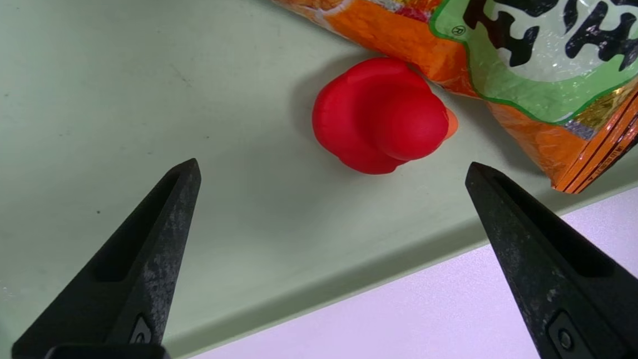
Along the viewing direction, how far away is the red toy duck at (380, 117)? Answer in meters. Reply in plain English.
About 0.129 m.
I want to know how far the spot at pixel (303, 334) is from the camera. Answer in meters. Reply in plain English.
About 0.195 m.
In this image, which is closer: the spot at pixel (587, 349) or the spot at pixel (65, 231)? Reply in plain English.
Pretty sure it's the spot at pixel (587, 349).
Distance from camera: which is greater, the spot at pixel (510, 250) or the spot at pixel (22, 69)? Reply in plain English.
The spot at pixel (22, 69) is further.
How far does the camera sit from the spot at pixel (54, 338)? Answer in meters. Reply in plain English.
Roughly 0.060 m from the viewpoint.
